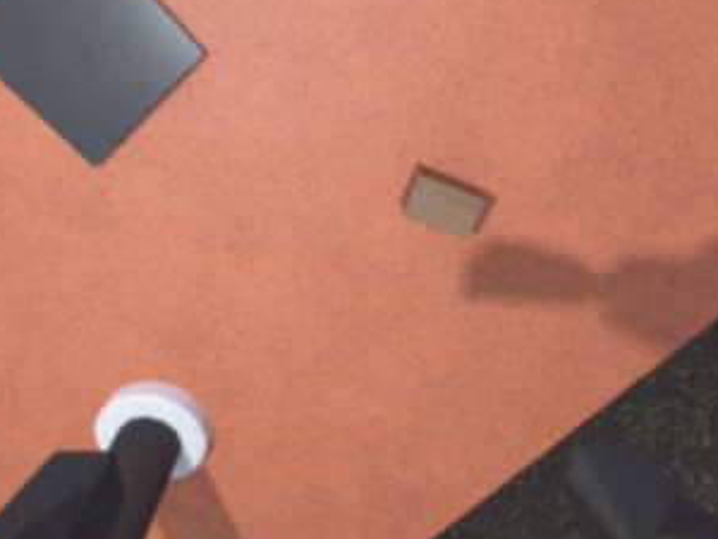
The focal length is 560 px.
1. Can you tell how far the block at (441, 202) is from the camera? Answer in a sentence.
The camera sees the block at (441, 202) at a depth of 35 cm.
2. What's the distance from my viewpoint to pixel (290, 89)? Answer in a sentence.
The range from the camera to pixel (290, 89) is 35 cm.
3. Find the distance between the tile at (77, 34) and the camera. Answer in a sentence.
From the viewpoint of this photo, the tile at (77, 34) is 33 cm away.
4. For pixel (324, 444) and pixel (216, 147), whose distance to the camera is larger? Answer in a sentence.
Between pixel (324, 444) and pixel (216, 147), the object deeper in the scene is pixel (324, 444).
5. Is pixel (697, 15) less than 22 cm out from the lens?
no
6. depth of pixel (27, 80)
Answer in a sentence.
From the viewpoint of this photo, pixel (27, 80) is 34 cm away.
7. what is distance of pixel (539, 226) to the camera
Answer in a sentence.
Pixel (539, 226) appears at a camera distance of 39 cm.
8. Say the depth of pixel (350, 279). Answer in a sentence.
The estimated depth of pixel (350, 279) from the camera is 41 cm.
